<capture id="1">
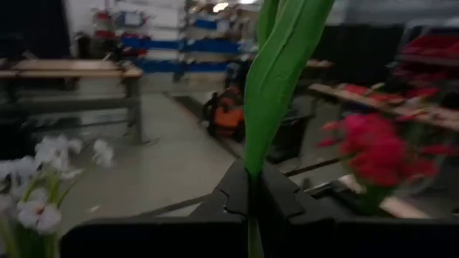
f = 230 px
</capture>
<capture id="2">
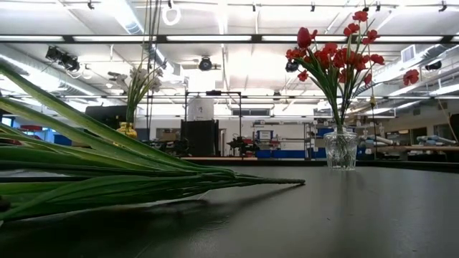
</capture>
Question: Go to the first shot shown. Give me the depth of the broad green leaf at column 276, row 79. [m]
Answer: about 0.08 metres

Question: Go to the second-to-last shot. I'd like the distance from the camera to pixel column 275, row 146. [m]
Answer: about 2.70 metres

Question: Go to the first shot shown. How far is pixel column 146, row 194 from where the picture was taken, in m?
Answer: about 1.99 metres

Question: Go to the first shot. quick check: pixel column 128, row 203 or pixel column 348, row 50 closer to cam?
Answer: pixel column 128, row 203

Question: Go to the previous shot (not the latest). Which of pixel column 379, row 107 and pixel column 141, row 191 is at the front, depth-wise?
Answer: pixel column 141, row 191

